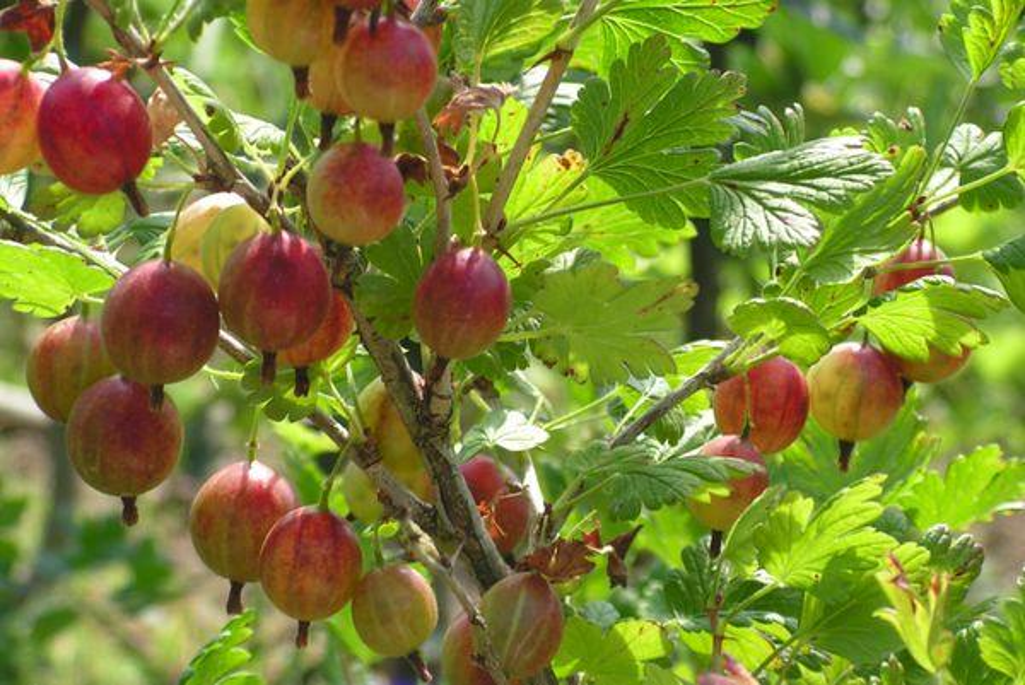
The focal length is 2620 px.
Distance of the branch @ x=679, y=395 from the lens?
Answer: 19.0 inches.
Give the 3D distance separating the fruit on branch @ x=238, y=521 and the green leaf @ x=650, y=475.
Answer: 2.9 inches.
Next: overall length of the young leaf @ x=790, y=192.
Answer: 1.2 inches.
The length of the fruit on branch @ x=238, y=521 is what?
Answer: 1.1 inches.
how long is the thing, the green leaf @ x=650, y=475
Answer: 1.3 inches.
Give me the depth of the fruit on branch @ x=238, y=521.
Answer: 18.3 inches.
